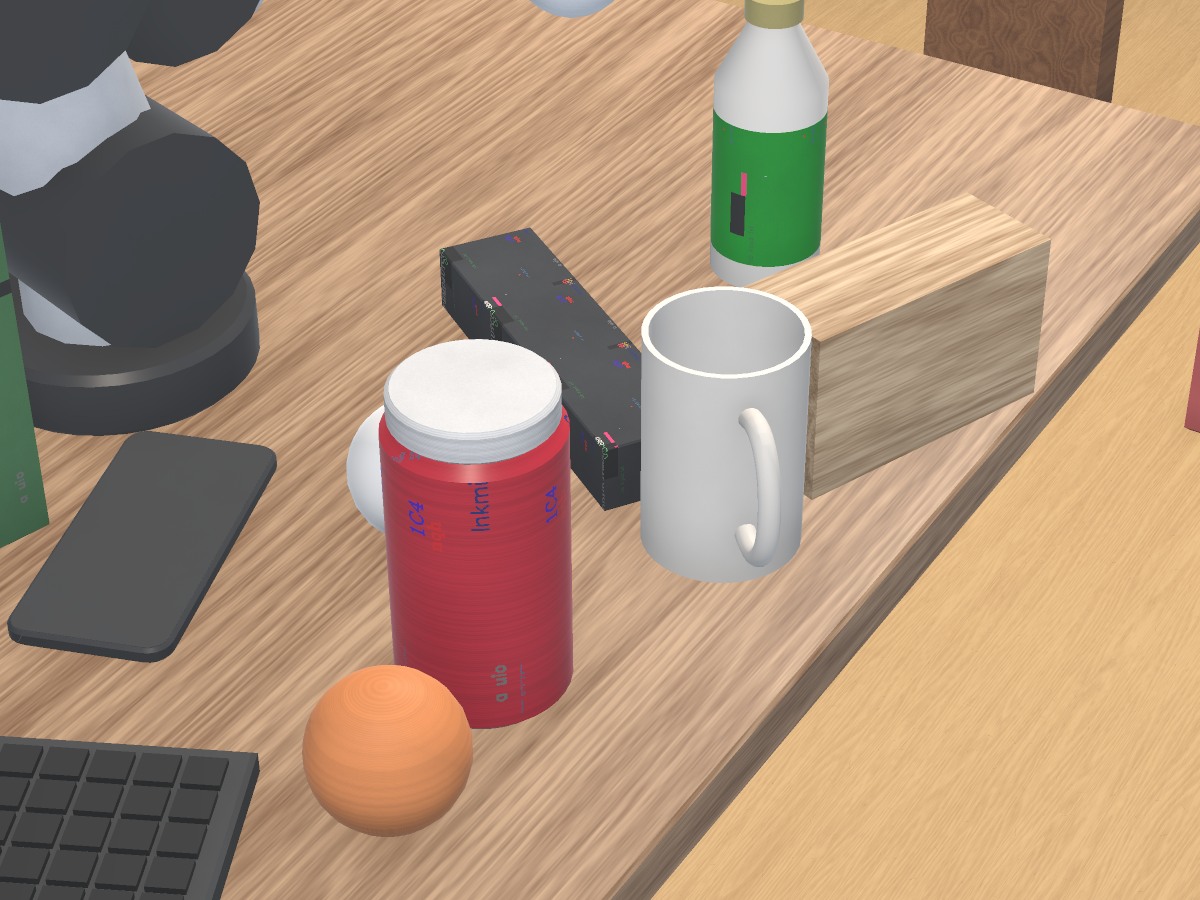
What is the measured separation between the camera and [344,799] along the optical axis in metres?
0.960

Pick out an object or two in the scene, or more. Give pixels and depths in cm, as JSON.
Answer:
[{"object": "ball", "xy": [387, 750], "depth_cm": 95.3}, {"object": "phone", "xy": [144, 547], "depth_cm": 113.4}]

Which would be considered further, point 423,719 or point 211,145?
point 211,145

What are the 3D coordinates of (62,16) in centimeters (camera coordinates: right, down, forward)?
(-23.3, -18.8, 109.1)

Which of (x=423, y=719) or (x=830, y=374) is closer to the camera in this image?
(x=423, y=719)

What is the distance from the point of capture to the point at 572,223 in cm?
138.4

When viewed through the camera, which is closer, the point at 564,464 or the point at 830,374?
the point at 564,464

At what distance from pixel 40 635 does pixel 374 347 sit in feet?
0.884

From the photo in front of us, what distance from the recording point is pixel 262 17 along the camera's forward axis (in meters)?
1.597

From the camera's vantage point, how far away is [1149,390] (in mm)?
2566

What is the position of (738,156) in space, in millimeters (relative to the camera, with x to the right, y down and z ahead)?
(71, -150, 1285)

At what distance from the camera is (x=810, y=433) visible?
115.6 cm

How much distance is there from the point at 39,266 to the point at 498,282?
0.231 metres

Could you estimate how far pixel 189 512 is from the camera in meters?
1.155

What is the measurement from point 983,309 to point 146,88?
581 mm

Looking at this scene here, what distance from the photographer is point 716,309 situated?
44.26 inches

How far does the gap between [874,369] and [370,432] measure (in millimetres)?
233

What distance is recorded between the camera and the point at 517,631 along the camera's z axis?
1.012 metres
